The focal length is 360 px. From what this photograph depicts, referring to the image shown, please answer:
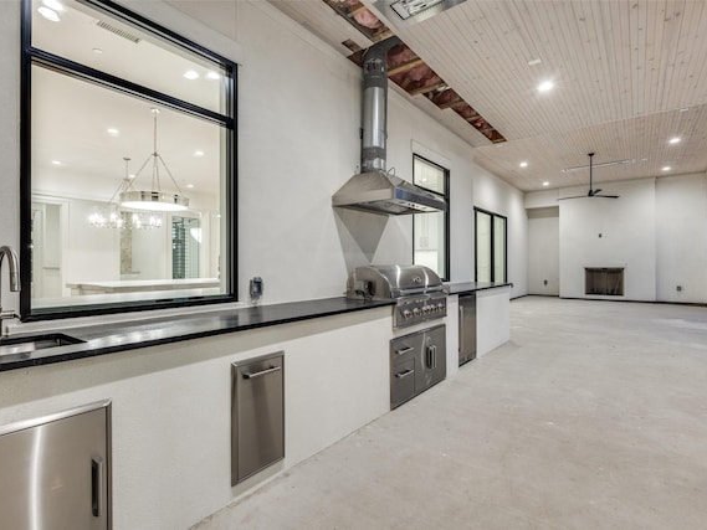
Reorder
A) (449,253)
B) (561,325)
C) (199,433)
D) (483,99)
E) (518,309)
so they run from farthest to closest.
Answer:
(518,309), (561,325), (449,253), (483,99), (199,433)

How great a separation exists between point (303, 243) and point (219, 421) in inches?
63.3

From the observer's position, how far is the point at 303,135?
309cm

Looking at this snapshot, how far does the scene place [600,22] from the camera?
2.74 metres

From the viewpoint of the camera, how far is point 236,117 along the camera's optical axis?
2570 millimetres

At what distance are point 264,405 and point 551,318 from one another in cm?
697

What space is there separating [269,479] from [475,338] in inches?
122

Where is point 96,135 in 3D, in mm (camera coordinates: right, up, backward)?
(-3709, 1872, -5375)

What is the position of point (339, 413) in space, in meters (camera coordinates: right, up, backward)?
(-0.09, -1.03, -2.48)

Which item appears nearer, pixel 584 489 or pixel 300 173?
pixel 584 489

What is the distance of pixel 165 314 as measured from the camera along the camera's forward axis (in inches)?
87.1

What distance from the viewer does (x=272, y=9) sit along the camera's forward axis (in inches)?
111

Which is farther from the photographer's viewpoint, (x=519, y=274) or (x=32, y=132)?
(x=519, y=274)

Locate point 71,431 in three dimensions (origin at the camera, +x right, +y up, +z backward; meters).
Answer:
(-1.01, -0.60, -1.35)

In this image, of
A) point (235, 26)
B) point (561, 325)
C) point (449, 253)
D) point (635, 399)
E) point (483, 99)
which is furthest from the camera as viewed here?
point (561, 325)

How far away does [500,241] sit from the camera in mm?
10026

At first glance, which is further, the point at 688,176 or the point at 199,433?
the point at 688,176

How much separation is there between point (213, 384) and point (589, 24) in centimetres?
371

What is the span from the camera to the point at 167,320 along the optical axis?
2.09 meters

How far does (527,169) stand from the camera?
8659 mm

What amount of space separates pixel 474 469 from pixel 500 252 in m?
8.80

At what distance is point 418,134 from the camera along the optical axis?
15.1 feet

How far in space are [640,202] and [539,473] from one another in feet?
34.3
